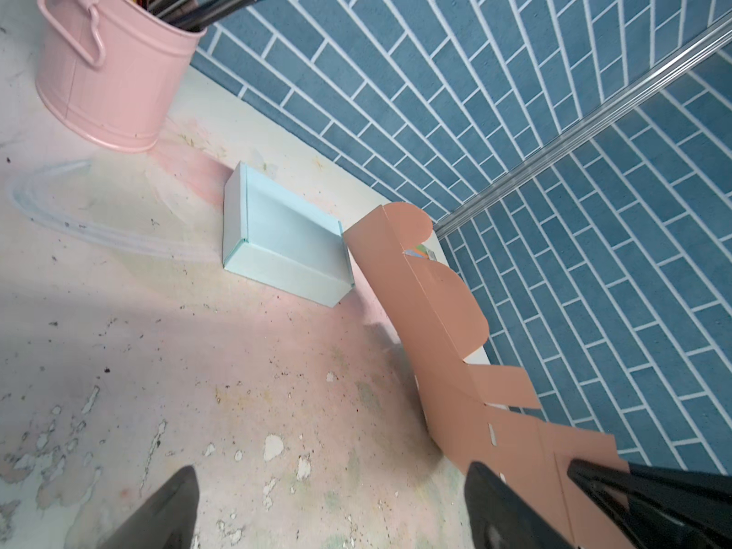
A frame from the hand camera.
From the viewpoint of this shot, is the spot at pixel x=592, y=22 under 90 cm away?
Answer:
yes
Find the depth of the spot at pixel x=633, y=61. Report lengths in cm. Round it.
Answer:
roughly 71 cm
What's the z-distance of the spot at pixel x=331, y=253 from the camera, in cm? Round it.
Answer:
roughly 38 cm
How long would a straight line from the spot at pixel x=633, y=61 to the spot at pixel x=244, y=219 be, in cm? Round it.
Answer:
roughly 84 cm
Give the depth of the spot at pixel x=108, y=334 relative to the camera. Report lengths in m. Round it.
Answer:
roughly 0.19 m
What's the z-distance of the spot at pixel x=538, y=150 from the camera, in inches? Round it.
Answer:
roughly 33 in
